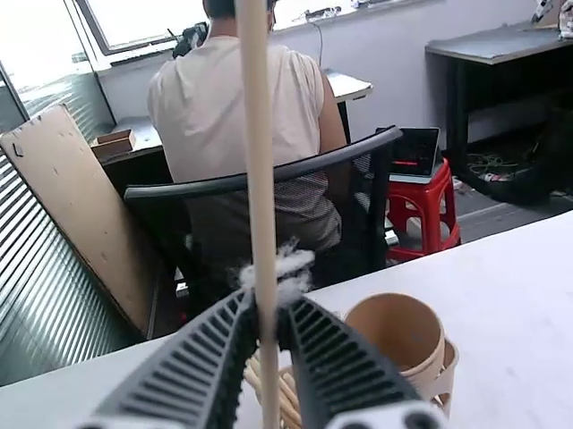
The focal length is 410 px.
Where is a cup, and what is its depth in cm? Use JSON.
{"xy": [398, 332], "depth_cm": 36.2}
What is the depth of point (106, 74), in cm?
209.6
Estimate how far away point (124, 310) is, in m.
1.346
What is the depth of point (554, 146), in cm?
188.1
